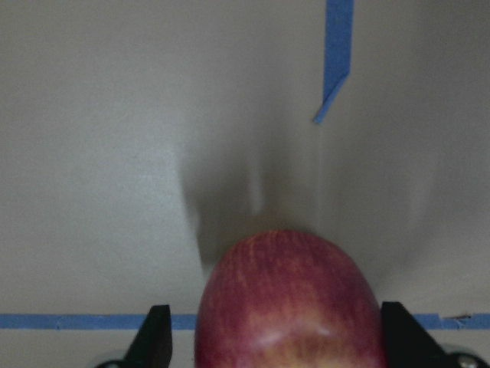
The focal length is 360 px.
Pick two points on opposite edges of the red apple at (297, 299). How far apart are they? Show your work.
Actual span ≈ 7.0 cm
Edges: (201, 299), (374, 299)
Span in the image = 374 − 201 = 173 px
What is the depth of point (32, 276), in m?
0.178
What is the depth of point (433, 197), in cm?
15.1
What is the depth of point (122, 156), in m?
0.154
